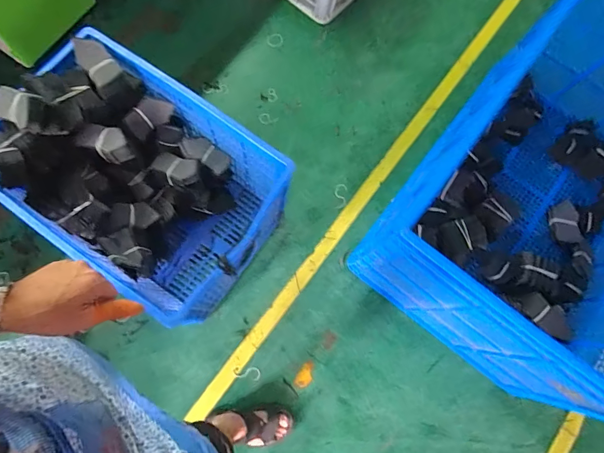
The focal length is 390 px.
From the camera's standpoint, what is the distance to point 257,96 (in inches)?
55.89

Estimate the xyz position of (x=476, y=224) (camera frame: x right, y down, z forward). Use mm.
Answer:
(553, -8, 1289)

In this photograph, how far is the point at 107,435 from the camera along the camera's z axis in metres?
0.463

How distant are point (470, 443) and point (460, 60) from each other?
1.295 meters

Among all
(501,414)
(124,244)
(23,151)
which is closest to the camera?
(23,151)

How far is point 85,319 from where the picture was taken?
0.390 metres

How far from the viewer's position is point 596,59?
130.2cm

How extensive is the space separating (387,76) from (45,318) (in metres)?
1.444

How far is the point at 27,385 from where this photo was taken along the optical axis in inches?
16.64

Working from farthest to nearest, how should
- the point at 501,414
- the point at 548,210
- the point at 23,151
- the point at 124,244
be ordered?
the point at 548,210, the point at 501,414, the point at 124,244, the point at 23,151

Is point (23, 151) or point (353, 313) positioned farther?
point (353, 313)

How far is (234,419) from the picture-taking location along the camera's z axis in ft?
3.653

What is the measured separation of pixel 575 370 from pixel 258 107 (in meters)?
1.167

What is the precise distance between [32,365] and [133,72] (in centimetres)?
80.6

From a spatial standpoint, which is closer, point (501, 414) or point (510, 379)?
point (510, 379)

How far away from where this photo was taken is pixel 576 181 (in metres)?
1.420

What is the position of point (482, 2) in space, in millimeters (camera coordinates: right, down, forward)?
(719, -903, 1603)

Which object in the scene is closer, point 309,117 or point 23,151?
point 23,151

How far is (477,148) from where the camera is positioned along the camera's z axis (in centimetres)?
138.3

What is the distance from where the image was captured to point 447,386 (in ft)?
4.099

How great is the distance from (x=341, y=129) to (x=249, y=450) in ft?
3.553

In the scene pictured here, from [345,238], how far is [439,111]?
61.2cm

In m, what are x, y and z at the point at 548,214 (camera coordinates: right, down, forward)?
(0.823, -0.044, 1.372)
